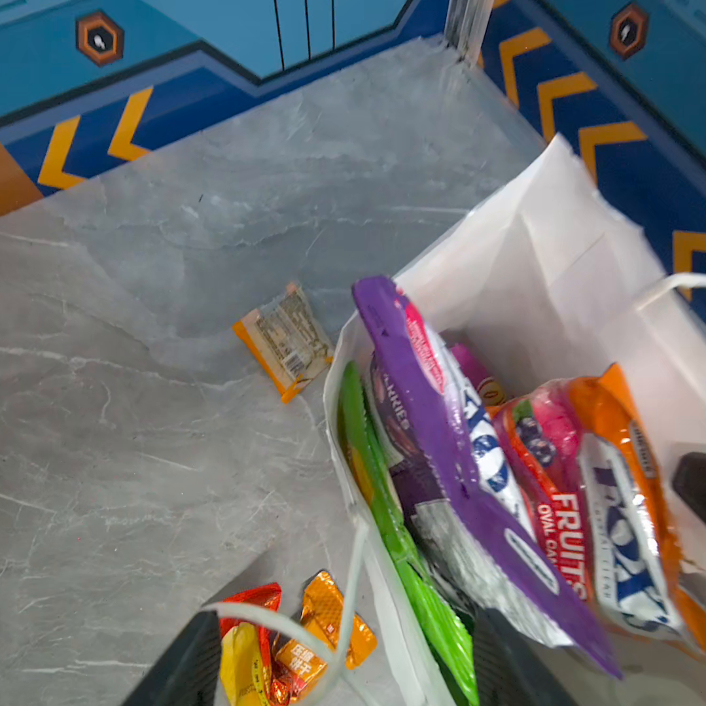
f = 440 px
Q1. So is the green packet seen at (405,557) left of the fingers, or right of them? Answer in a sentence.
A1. The green packet seen at (405,557) is positioned to the gripper's right.

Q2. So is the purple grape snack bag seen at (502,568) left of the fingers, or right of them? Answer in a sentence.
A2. The purple grape snack bag seen at (502,568) is positioned to the gripper's right.

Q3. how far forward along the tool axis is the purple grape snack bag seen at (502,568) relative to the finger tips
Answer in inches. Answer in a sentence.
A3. Along where the gripper points, the separation between its tips and the purple grape snack bag seen at (502,568) is 2 in.

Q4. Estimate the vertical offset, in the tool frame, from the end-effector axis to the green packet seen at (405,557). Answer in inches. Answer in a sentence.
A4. The gripper's vertical error to the green packet seen at (405,557), expressed in its own frame, is 2 in down.

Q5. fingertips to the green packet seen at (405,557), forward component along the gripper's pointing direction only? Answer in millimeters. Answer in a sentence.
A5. Moving straight along its axis, the tool tip reaches the level of the green packet seen at (405,557) after 69 mm.

